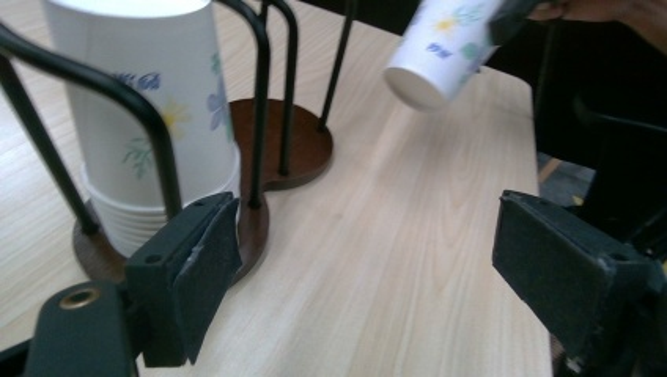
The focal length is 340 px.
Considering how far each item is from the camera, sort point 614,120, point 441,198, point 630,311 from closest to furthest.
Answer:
point 630,311 < point 441,198 < point 614,120

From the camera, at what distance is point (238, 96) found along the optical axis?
32.6 cm

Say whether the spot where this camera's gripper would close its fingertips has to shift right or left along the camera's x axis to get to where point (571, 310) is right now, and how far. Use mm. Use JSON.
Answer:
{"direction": "right", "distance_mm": 39}

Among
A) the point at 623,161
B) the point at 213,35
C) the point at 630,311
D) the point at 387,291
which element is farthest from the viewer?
the point at 623,161

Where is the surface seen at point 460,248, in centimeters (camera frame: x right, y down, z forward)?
(9.0, 4.3, 24.3)

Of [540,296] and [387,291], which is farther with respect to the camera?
[387,291]

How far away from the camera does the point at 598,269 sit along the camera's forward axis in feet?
0.201

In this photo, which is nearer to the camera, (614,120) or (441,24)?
(441,24)

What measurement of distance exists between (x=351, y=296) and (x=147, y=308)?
0.151 metres

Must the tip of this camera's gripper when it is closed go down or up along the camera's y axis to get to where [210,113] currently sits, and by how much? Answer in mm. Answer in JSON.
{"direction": "up", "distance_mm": 38}

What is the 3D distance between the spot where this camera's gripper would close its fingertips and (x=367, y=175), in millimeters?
170

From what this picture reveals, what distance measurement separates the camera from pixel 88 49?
4.22 inches

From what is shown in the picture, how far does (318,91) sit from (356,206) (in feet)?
0.530

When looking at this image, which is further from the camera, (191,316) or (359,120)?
(359,120)

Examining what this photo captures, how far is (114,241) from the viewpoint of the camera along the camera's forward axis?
17.4 centimetres

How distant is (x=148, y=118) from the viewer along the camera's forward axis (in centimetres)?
9.7

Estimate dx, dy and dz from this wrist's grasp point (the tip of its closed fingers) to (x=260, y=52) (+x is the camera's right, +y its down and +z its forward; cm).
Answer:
(-4.2, -6.8, 3.7)

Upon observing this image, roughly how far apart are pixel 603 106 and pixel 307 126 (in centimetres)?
31.3

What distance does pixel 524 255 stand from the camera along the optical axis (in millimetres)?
83

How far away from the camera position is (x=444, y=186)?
29.0 cm

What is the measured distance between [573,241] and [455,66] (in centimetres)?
18.5

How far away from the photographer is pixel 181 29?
0.113 m

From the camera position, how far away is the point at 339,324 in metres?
0.188

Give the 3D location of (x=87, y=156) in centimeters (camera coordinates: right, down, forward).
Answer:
(-10.1, -1.3, 13.9)

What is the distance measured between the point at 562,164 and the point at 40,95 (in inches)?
72.27

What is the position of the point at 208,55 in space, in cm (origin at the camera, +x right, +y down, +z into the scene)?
(-4.8, -5.1, 12.9)
